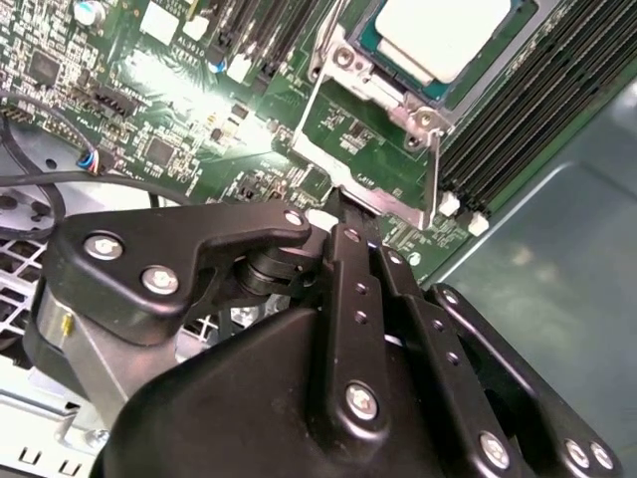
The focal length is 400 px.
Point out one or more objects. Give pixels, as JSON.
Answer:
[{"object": "cpu cover", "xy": [392, 202]}]

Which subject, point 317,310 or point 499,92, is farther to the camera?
point 499,92

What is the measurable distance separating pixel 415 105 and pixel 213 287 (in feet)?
0.424

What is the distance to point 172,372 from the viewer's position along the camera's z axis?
2.41 inches

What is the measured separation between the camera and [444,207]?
19.0 centimetres

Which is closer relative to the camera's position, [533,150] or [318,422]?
[318,422]

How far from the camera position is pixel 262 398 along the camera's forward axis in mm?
63

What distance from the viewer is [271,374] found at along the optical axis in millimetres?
68

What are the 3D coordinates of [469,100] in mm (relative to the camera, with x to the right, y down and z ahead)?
(70, -62, 179)

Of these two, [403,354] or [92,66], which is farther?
[92,66]

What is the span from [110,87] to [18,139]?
6.8cm

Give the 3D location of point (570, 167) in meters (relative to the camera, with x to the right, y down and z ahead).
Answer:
(0.121, -0.033, 0.186)

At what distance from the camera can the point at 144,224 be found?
0.266 ft

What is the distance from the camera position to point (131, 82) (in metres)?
0.177

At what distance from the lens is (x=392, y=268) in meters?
0.121

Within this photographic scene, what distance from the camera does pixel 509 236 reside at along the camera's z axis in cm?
19.9

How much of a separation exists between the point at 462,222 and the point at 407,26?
0.308 feet

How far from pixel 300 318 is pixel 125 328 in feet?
0.113
